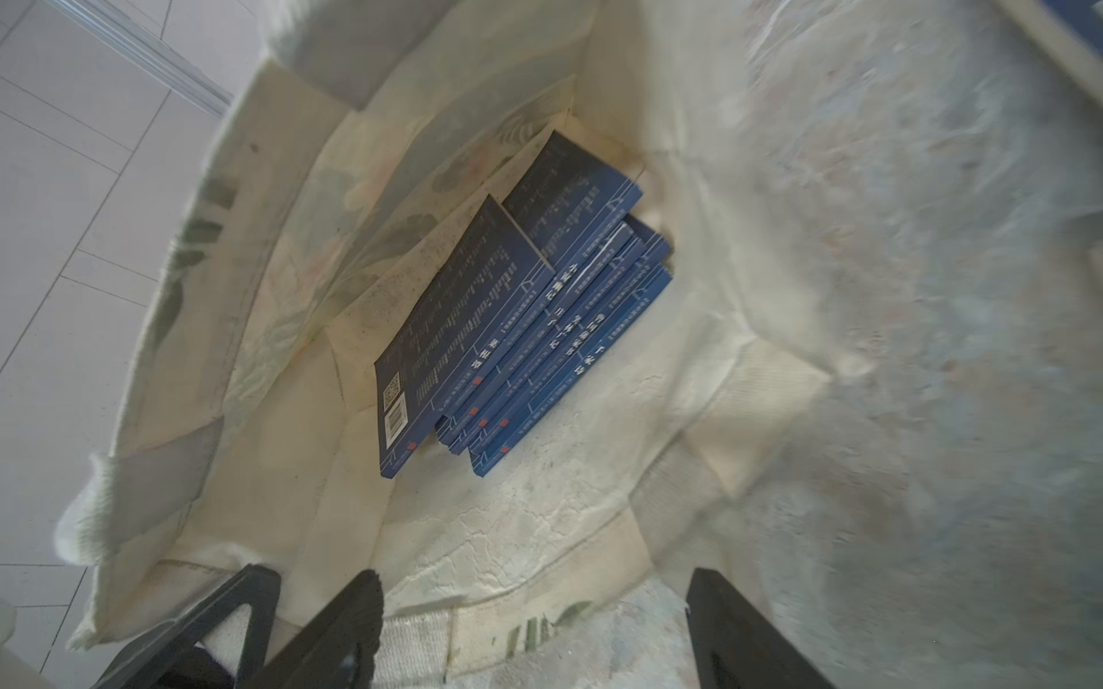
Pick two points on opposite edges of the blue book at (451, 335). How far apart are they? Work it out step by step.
Physical size ≈ 17.6 cm
Edge pixels: (379, 444), (522, 232)
Apparent size = √((522 - 379)² + (444 - 232)²) = 256 px
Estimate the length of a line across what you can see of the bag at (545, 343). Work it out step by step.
Physical size ≈ 27.9 cm
Edge pixels: (140, 343), (883, 343)
Apparent size = 883 - 140 = 743 px
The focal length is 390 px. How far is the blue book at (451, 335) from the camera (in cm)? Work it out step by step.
Depth = focal length × physical size / apparent size = 390 × 17.6 / 256 = 26.8 cm
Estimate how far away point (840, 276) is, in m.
0.199
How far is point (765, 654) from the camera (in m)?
0.065
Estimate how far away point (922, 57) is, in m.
0.207
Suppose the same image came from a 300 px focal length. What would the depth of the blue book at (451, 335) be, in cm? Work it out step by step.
Depth = focal length × physical size / apparent size = 300 × 17.6 / 256 = 20.6 cm
